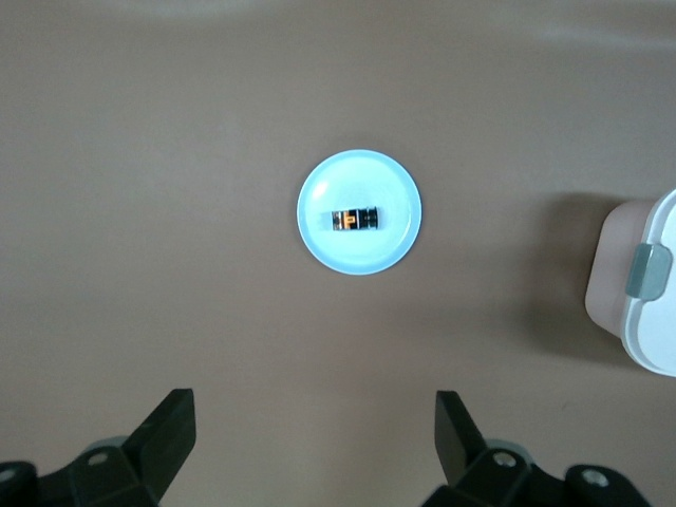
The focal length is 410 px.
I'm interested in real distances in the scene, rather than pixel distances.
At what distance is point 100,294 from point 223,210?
24.7 cm

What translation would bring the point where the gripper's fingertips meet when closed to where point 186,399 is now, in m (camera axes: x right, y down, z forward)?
(-0.044, -0.012, -0.020)

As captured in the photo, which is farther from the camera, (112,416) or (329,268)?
(112,416)

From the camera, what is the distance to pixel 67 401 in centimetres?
68.4

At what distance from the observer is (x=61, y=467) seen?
698mm

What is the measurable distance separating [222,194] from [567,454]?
69.8 centimetres

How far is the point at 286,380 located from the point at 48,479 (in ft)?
1.904

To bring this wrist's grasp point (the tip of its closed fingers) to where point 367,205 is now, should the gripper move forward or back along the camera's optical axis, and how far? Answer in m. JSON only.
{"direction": "forward", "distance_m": 0.458}

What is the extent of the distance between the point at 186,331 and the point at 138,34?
0.462 m

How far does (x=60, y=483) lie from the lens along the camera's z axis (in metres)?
0.102

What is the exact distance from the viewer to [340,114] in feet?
2.019

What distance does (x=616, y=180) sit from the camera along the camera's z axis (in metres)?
0.612

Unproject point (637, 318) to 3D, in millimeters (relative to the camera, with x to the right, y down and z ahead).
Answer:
(351, 72, 481)

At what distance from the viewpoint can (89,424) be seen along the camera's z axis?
27.06 inches

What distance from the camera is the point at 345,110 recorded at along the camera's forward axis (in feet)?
2.015

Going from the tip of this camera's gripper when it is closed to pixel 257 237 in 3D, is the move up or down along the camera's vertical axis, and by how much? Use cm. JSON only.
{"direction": "up", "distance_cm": 9.5}

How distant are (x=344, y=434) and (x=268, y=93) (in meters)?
0.555

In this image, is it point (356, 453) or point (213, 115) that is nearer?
point (213, 115)

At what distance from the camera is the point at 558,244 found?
626 mm

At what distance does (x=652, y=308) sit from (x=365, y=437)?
1.468ft

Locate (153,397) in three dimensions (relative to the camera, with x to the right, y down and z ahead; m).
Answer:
(-0.313, 0.233, 0.678)

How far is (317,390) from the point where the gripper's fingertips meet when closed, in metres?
0.526

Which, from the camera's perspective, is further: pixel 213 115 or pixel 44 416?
pixel 44 416

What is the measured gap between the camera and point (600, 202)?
61.7cm

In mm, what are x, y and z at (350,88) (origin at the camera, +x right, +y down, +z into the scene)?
(13, -254, 610)
